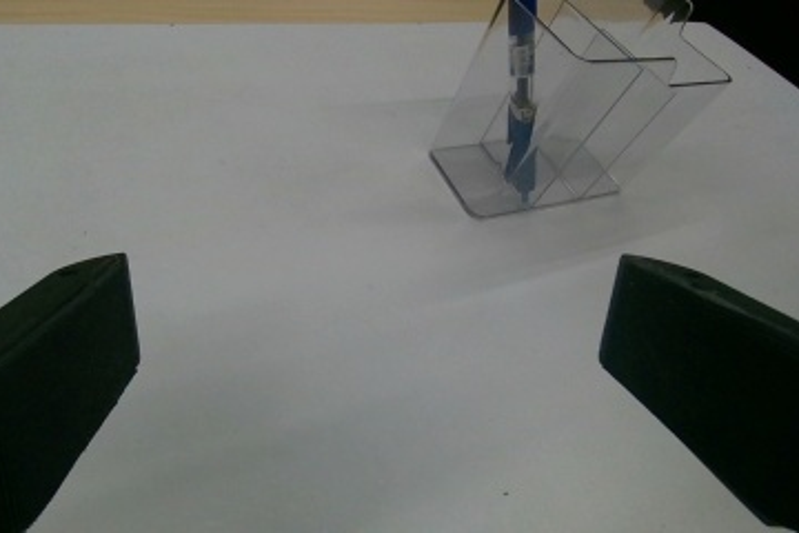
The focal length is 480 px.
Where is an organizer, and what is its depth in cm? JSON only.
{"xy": [626, 83], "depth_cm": 21.7}
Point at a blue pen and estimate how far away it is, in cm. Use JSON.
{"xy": [524, 169], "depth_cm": 25.2}
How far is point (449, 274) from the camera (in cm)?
24.8
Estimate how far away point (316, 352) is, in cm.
20.6
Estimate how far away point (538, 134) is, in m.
0.231
